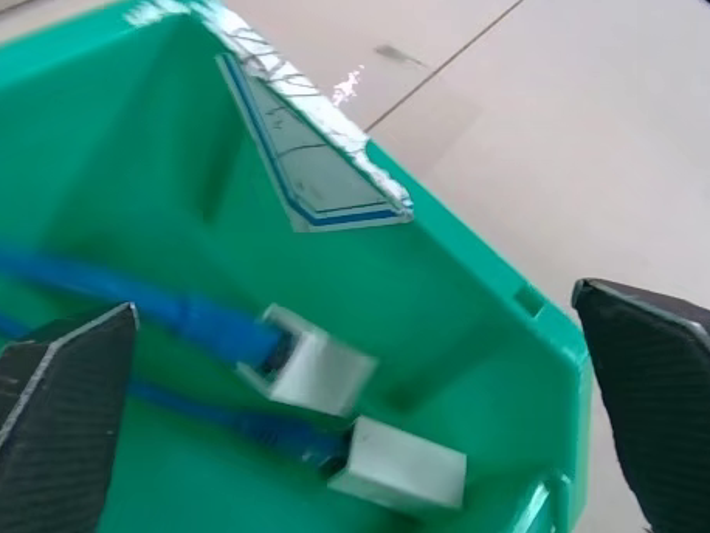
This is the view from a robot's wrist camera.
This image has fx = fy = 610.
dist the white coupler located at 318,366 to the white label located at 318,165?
0.061 m
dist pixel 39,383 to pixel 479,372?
0.137 m
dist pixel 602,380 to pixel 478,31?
0.349 m
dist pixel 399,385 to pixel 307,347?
0.037 m
